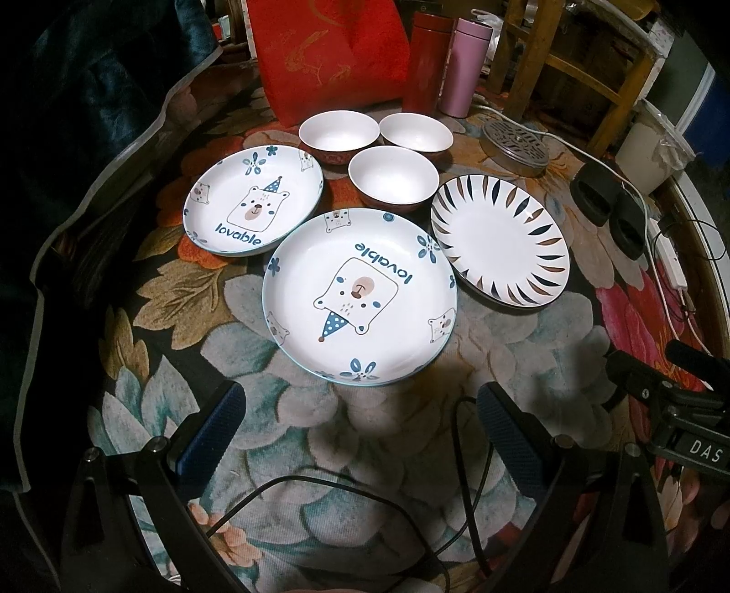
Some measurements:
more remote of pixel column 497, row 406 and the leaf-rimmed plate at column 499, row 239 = The leaf-rimmed plate at column 499, row 239.
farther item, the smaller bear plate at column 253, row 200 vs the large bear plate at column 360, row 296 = The smaller bear plate.
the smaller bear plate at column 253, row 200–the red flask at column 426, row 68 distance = 0.353 m.
